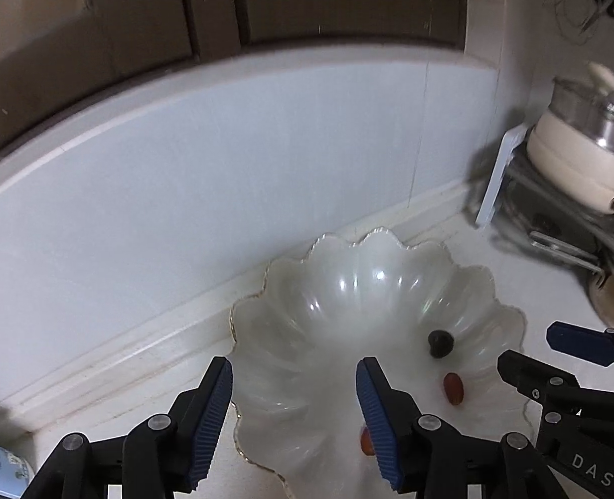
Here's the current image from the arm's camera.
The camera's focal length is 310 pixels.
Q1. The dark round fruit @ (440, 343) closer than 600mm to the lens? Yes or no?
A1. Yes.

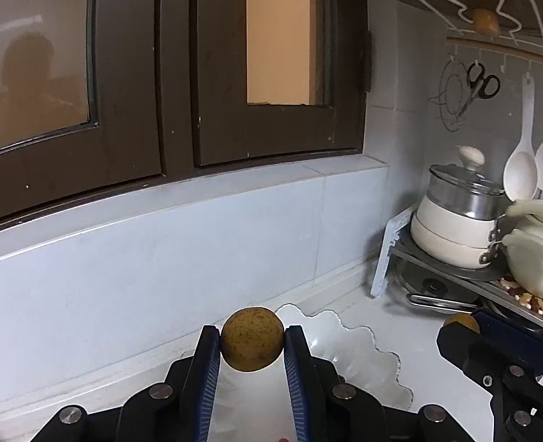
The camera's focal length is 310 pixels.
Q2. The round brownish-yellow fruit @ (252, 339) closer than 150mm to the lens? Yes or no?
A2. Yes.

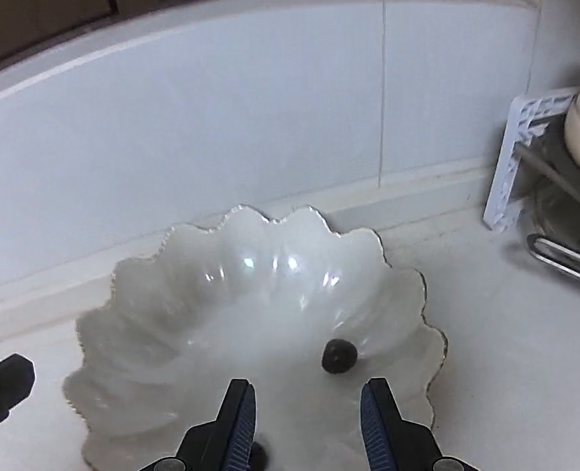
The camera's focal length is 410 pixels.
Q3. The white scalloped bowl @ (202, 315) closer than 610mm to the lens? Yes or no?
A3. Yes.

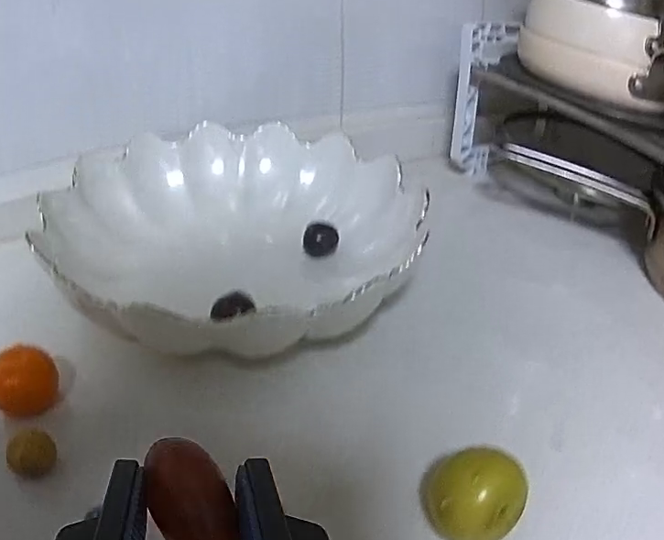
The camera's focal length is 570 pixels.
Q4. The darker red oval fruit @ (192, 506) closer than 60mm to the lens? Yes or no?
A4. No.

